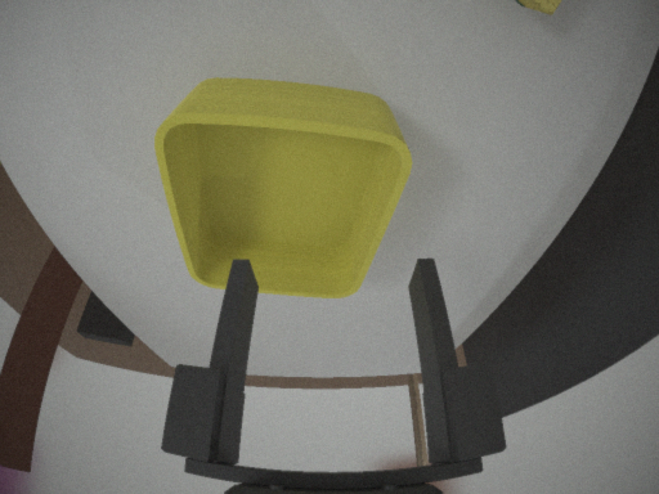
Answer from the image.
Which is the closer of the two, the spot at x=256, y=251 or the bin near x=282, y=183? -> The bin near x=282, y=183.
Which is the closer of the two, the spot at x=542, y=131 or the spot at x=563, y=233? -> The spot at x=542, y=131.
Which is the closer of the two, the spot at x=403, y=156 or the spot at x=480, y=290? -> The spot at x=403, y=156.
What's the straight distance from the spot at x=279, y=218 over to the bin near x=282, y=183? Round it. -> 2 inches.
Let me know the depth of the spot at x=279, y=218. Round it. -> 13 inches.
